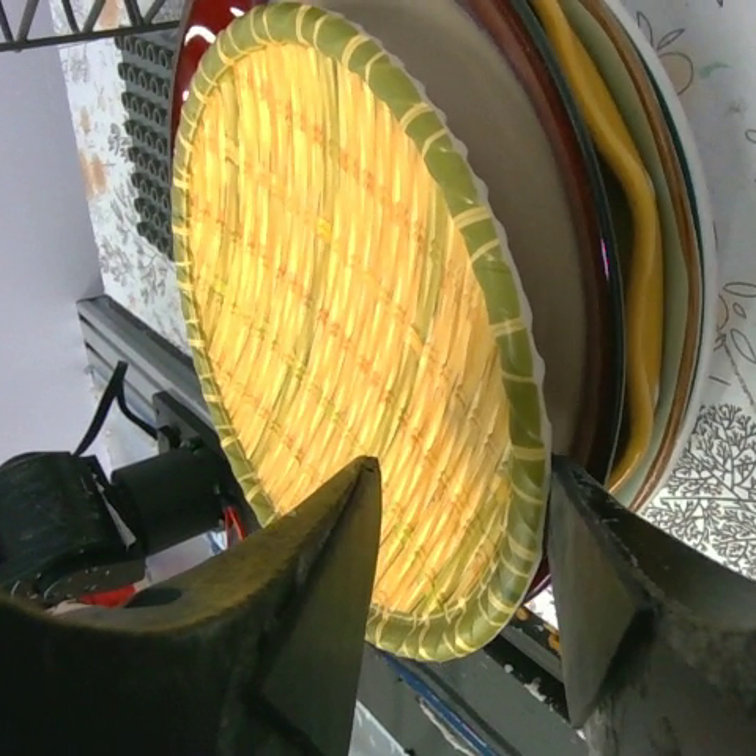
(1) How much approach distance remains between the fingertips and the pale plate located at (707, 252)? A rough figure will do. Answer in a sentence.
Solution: Ignoring sideways offset, the pale plate located at (707, 252) is ahead of the fingertips along the gripper's axis by 4 centimeters.
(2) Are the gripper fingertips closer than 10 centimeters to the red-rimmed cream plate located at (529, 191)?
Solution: Yes
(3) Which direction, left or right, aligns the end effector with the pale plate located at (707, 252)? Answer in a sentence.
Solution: For alignment with the pale plate located at (707, 252), the direction of travel is right.
